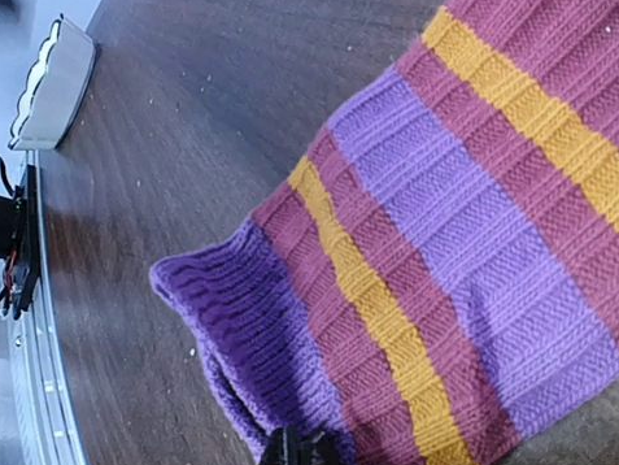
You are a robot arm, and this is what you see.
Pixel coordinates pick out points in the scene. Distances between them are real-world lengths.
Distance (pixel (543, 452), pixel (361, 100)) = 0.088 metres
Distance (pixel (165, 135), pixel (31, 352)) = 0.238 metres
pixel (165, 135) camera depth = 0.194 metres
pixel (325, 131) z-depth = 0.111 metres
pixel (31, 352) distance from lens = 0.300 metres
